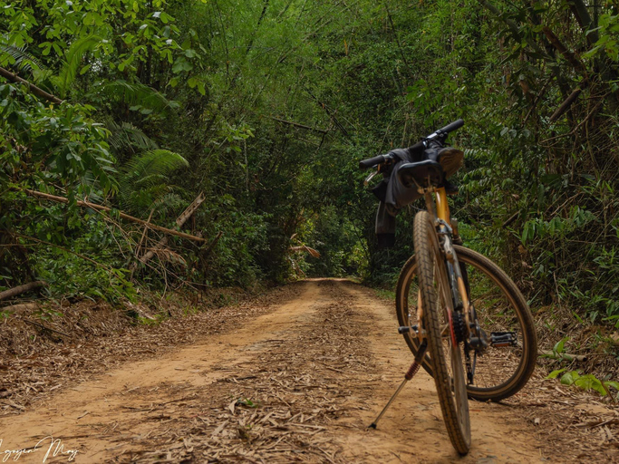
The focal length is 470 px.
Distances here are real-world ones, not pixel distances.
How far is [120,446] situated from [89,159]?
9.71ft

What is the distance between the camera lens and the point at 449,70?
9.41m

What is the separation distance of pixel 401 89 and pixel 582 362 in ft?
38.8

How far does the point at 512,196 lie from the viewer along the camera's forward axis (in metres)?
5.58

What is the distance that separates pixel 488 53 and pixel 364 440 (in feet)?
23.7

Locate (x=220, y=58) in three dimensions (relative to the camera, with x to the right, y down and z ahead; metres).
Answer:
(-2.05, -4.02, 11.03)

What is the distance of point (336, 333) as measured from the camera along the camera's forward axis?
230 inches

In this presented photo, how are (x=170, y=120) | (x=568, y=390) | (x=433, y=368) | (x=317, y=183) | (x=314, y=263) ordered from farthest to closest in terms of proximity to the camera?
(x=314, y=263) > (x=317, y=183) > (x=170, y=120) > (x=568, y=390) > (x=433, y=368)

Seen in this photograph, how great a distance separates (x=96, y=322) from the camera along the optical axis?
614cm

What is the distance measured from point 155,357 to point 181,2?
25.1 ft

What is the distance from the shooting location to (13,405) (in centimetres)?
321

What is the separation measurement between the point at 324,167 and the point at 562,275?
14109 millimetres

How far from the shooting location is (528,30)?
454 cm

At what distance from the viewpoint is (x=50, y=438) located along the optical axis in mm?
2402

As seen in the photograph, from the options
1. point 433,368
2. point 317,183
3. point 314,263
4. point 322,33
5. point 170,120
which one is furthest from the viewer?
point 314,263

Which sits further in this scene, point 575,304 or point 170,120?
point 170,120

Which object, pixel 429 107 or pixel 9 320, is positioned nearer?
pixel 9 320

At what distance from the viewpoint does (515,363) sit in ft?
13.9

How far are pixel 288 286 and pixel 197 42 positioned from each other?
15.1 meters

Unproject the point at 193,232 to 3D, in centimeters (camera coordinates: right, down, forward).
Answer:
(-264, 1, 1089)

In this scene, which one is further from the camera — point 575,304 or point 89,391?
point 575,304

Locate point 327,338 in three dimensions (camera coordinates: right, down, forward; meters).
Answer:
(0.21, 1.23, 5.45)

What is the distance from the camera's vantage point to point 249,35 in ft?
38.5
